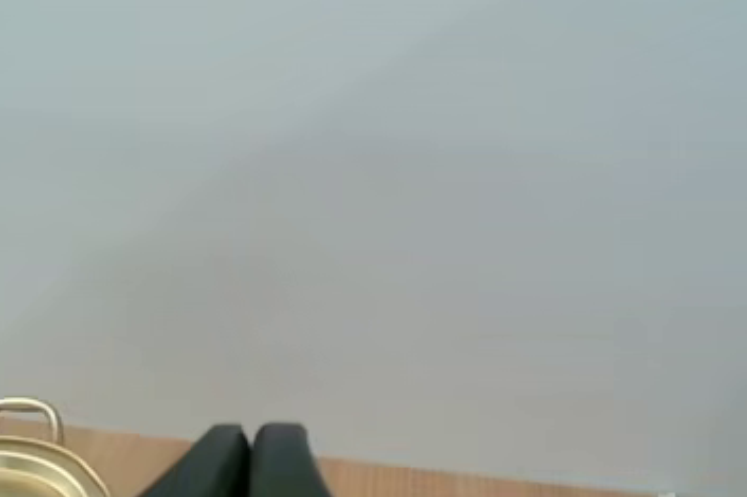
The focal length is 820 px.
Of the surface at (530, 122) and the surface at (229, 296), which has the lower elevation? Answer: the surface at (229, 296)
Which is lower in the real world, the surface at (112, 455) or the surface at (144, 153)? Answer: the surface at (112, 455)
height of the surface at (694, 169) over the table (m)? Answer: about 0.232 meters
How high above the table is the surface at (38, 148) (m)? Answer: about 0.214 meters
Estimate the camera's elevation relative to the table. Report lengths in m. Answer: about 0.370 meters
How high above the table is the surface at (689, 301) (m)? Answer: about 0.147 meters
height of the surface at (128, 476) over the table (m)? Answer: about 0.000 meters
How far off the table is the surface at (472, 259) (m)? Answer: about 0.163 meters
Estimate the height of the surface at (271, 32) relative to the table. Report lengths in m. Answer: about 0.295 meters
